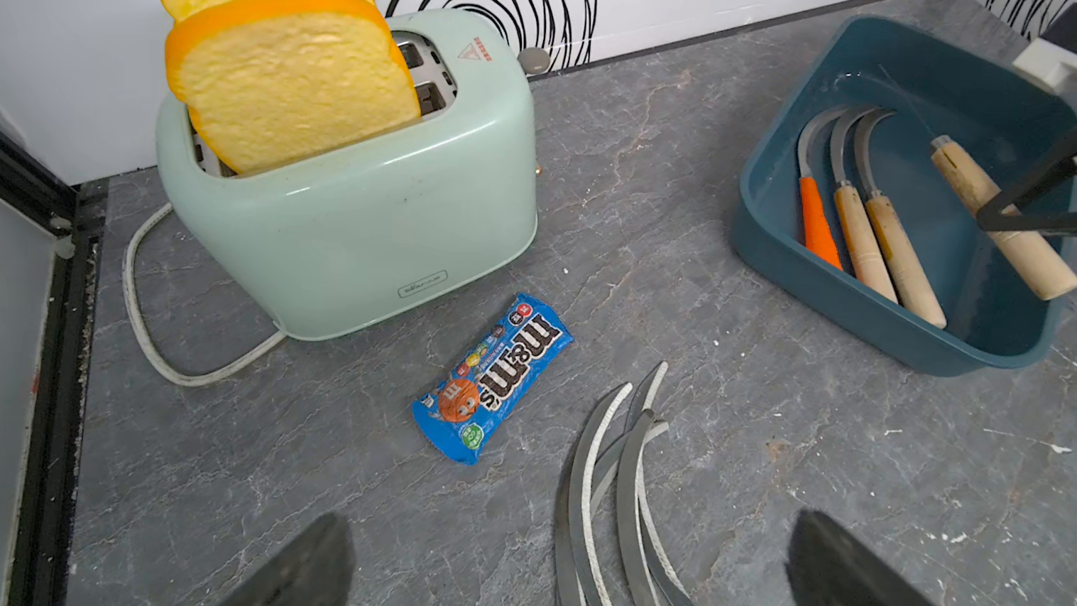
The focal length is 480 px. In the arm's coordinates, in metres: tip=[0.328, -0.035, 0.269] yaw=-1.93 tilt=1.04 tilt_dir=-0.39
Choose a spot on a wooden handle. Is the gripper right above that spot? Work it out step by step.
Wooden handle: pixel (1025, 248)
Going straight down, the gripper lands at: (547, 569)
Offset right in the image ≈ 0.339 m
Offset up in the image ≈ 0.182 m
Image right, in the arm's axes = (cos(yaw), sin(yaw)) = (cos(-1.93), sin(-1.93)) = (-0.352, -0.936)
Image up, in the arm's axes = (-sin(yaw), cos(yaw)) = (0.936, -0.352)
Move = offset right × image right + offset up × image up = 0.339 × (-0.352, -0.936) + 0.182 × (0.936, -0.352) = (0.051, -0.381) m
Goal = tip + move = (0.328, -0.035) + (0.051, -0.381) = (0.379, -0.416) m
Length of the move = √(0.051² + (-0.381)²) = 0.384 m
Lined up (within 0.02 m)? 0.384 ≥ 0.02, so no
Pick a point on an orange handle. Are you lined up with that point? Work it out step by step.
Orange handle: pixel (817, 222)
Going straight down, the gripper lands at: (547, 569)
Offset right in the image ≈ 0.249 m
Offset up in the image ≈ 0.261 m
Image right, in the arm's axes = (cos(yaw), sin(yaw)) = (cos(-1.93), sin(-1.93)) = (-0.352, -0.936)
Image up, in the arm's axes = (-sin(yaw), cos(yaw)) = (0.936, -0.352)
Move = offset right × image right + offset up × image up = 0.249 × (-0.352, -0.936) + 0.261 × (0.936, -0.352) = (0.157, -0.325) m
Goal = tip + move = (0.328, -0.035) + (0.157, -0.325) = (0.485, -0.360) m
Length of the move = √(0.157² + (-0.325)²) = 0.361 m
Lined up (within 0.02 m)? 0.361 ≥ 0.02, so no
